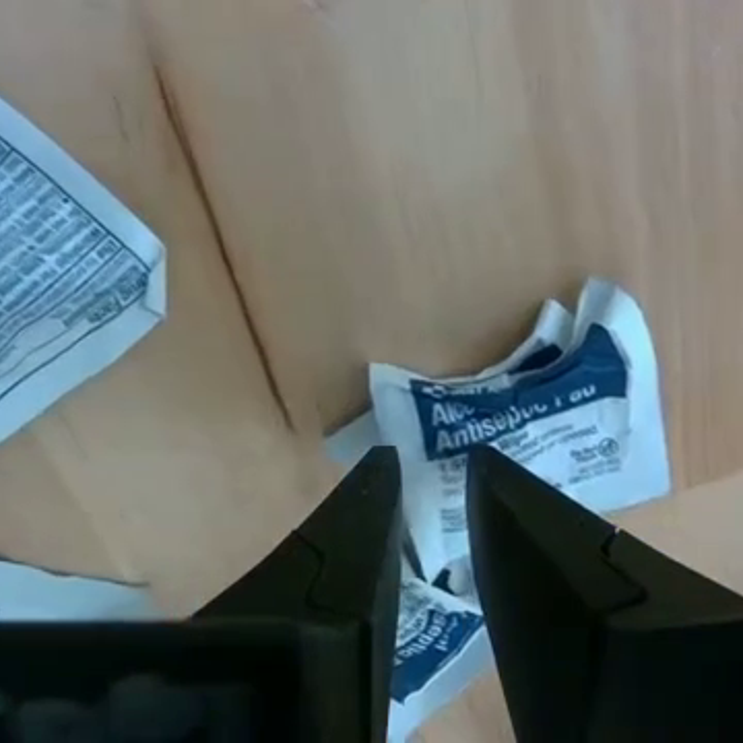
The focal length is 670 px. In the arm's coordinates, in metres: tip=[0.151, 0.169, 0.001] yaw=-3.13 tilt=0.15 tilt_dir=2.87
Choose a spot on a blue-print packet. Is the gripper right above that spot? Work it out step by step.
Blue-print packet: pixel (523, 422)
Going straight down, the gripper lands at: (443, 459)
Error right in the picture ≈ 0.014 m
Error up in the picture ≈ 0.006 m
Picture right, in the arm's axes = (cos(yaw), sin(yaw)) = (cos(-3.13), sin(-3.13)) = (-1.000, -0.012)
Picture up, in the arm's axes = (-sin(yaw), cos(yaw)) = (0.012, -1.000)
Move = error right × picture right + error up × picture up = 0.014 × (-1.000, -0.012) + 0.006 × (0.012, -1.000) = (-0.014, -0.006) m
New position = tip + move = (0.151, 0.169) + (-0.014, -0.006) = (0.137, 0.163) m
Length of the move = √((-0.014)² + (-0.006)²) = 0.015 m
Lined up (within 0.02 m)? 0.015 < 0.02, so yes
